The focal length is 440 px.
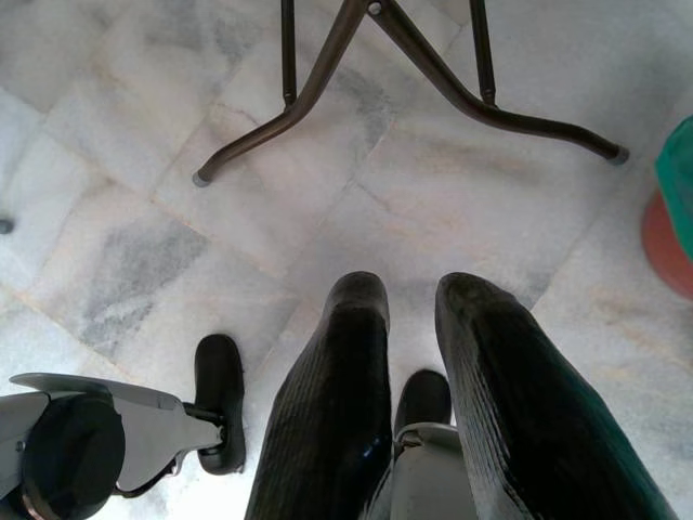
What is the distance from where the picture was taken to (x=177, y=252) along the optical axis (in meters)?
0.71

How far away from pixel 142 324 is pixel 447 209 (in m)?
0.51

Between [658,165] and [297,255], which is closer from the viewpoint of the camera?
[658,165]

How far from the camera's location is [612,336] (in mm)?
605

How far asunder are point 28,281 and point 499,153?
0.80m

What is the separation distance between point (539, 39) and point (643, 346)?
0.48m

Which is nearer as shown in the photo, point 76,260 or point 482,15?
point 482,15

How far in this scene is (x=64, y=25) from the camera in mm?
852

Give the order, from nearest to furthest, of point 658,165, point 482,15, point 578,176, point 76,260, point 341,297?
point 341,297, point 658,165, point 482,15, point 578,176, point 76,260

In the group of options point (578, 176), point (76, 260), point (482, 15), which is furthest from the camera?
point (76, 260)

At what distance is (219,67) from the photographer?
0.76 m

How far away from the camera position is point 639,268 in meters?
0.61

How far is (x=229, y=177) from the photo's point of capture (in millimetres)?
719

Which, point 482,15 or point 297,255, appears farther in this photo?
point 297,255

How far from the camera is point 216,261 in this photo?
0.70 m

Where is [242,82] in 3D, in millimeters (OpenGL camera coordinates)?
(-177, 297, -744)

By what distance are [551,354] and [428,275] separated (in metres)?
0.59

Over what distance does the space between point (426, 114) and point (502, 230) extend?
8.48 inches

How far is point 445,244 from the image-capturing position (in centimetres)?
65.3

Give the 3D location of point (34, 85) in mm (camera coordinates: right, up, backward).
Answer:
(-592, 329, -832)

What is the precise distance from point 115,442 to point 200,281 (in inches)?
15.13

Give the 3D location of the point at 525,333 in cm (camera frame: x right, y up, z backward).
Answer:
(2.8, -1.2, -6.9)

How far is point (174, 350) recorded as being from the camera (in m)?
0.68
